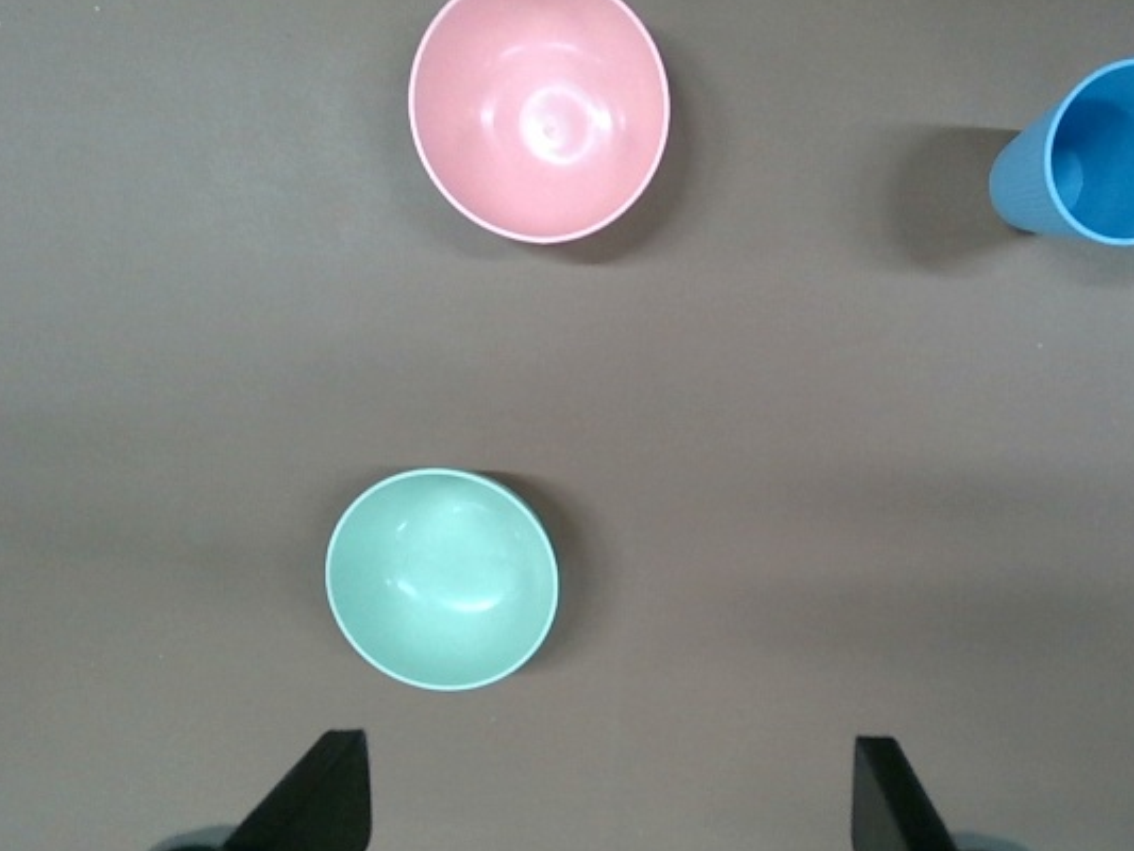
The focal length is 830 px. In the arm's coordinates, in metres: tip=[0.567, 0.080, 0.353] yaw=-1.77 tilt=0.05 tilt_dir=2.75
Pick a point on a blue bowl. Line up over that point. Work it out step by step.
Blue bowl: at (443, 573)
Where the gripper would land: (656, 455)
Gap right in the picture ≈ -0.135 m
Gap up in the picture ≈ -0.074 m
Picture right, in the arm's axes = (cos(yaw), sin(yaw)) = (cos(-1.77), sin(-1.77)) = (-0.198, -0.980)
Picture up, in the arm's axes = (-sin(yaw), cos(yaw)) = (0.980, -0.198)
Move = gap right * picture right + gap up * picture up = -0.135 * (-0.198, -0.980) + (-0.074) * (0.980, -0.198) = (-0.046, 0.147) m
New position = tip + move = (0.567, 0.080) + (-0.046, 0.147) = (0.521, 0.227) m
Distance to move = sqrt((-0.046)^2 + 0.147^2) = 0.154 m
Already lined up (within 0.02 m)? 0.154 >= 0.02, so no
